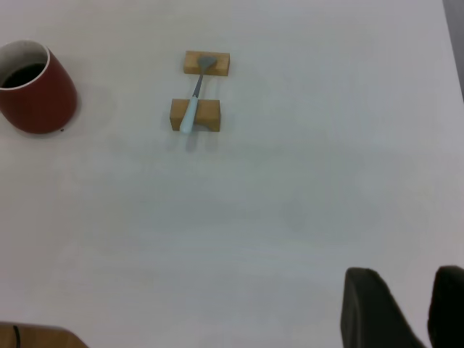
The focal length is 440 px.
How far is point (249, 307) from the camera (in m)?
0.456
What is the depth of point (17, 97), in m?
0.506
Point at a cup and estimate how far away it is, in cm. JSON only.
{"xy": [37, 98], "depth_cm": 51.7}
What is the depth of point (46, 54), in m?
0.536
